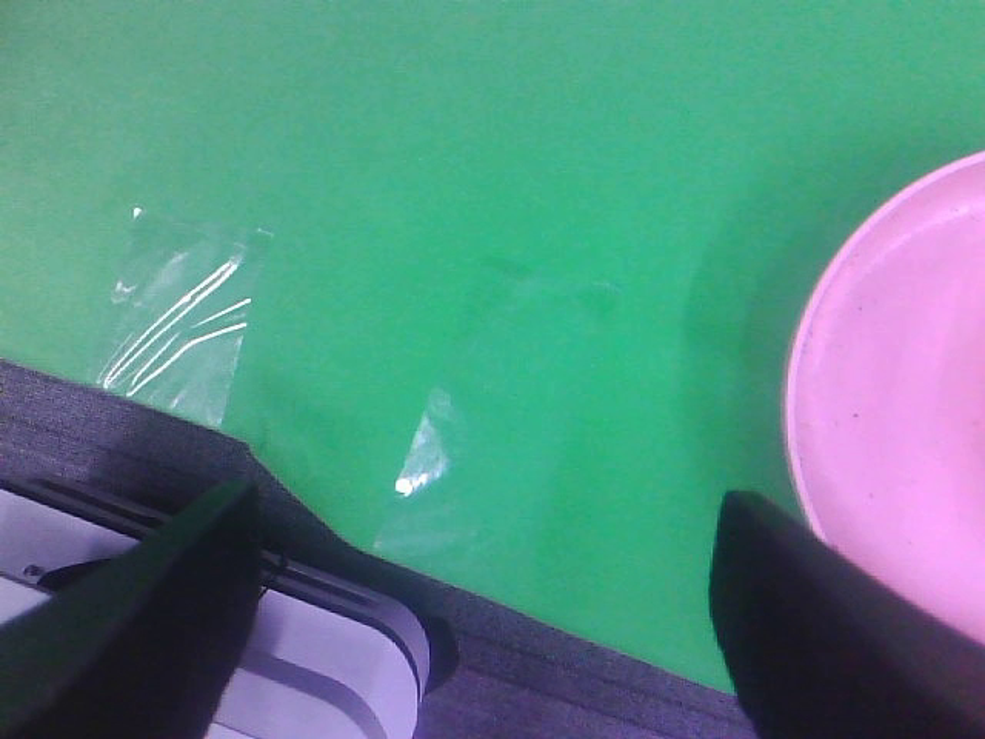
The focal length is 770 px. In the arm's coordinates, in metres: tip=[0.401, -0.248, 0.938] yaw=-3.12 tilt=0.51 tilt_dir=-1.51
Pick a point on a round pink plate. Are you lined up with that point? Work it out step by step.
Round pink plate: at (901, 401)
Spot straight below the gripper: (491, 487)
Gap right in the image ≈ 0.149 m
Gap up in the image ≈ 0.033 m
Image right, in the arm's axes = (cos(yaw), sin(yaw)) = (cos(-3.12), sin(-3.12)) = (-1.000, -0.022)
Image up, in the arm's axes = (-sin(yaw), cos(yaw)) = (0.022, -1.000)
Move = gap right × image right + gap up × image up = 0.149 × (-1.000, -0.022) + 0.033 × (0.022, -1.000) = (-0.148, -0.036) m
Target = tip + move = (0.401, -0.248) + (-0.148, -0.036) = (0.253, -0.284) m
Length of the move = √((-0.148)² + (-0.036)²) = 0.152 m
Lined up (within 0.02 m)? 0.152 ≥ 0.02, so no
